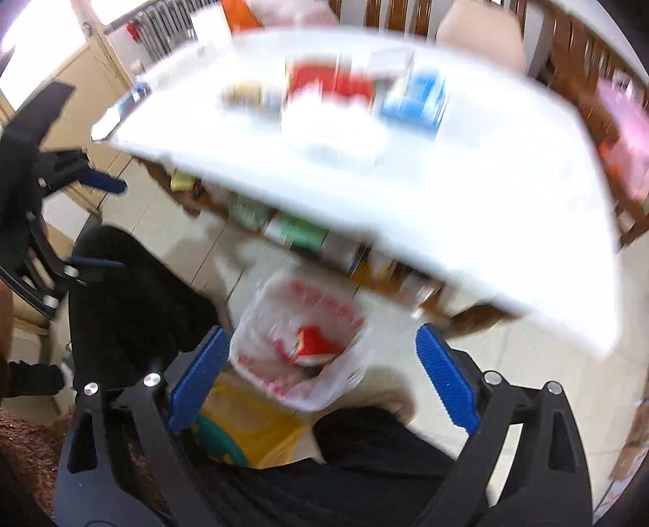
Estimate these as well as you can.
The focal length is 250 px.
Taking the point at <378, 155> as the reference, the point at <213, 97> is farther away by 8.4 cm.
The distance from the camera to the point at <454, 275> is 16.1 cm.
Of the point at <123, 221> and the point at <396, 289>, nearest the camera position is the point at <396, 289>.
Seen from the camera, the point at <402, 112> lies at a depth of 20.4 cm.
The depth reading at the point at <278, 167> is 20.6 cm.
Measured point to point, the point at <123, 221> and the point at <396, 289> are 125.6 cm apart.
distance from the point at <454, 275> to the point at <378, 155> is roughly 11.7 cm
